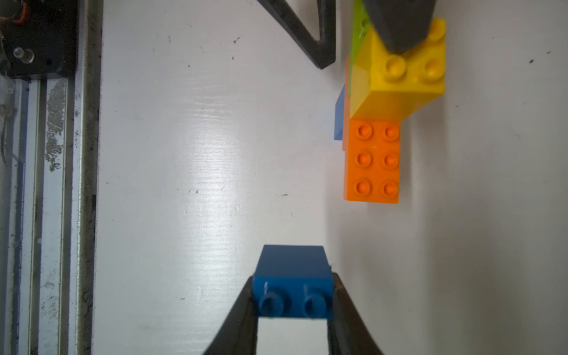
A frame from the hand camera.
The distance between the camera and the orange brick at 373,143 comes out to 12 cm.
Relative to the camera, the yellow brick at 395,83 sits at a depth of 9 cm.
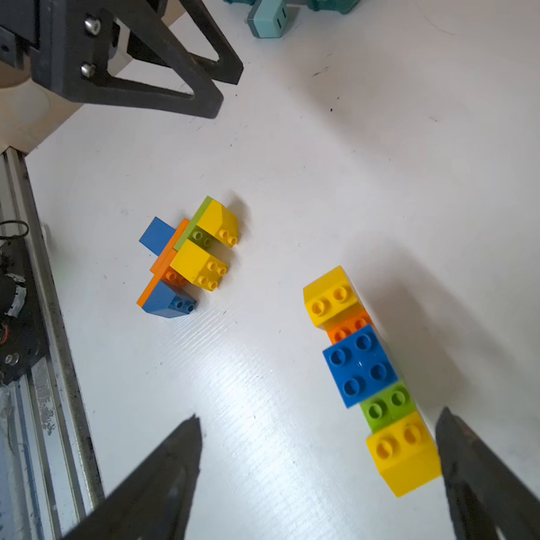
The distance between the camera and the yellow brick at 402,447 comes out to 16 cm.
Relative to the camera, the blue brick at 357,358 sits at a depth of 17 cm.
